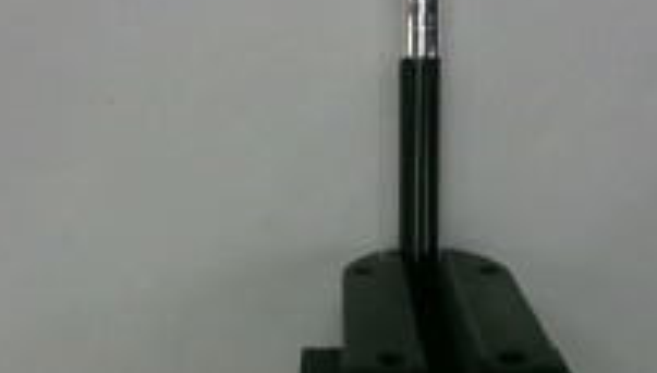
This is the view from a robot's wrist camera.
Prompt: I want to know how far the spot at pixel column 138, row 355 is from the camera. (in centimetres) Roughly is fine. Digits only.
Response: 11

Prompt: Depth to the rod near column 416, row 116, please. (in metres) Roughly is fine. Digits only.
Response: 0.11

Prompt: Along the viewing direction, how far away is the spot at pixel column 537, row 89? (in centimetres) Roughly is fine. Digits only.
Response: 11

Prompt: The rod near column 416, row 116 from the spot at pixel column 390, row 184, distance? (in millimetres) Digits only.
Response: 11

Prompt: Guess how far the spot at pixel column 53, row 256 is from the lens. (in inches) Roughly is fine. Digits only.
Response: 4

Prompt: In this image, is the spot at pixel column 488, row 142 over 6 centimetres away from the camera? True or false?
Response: True

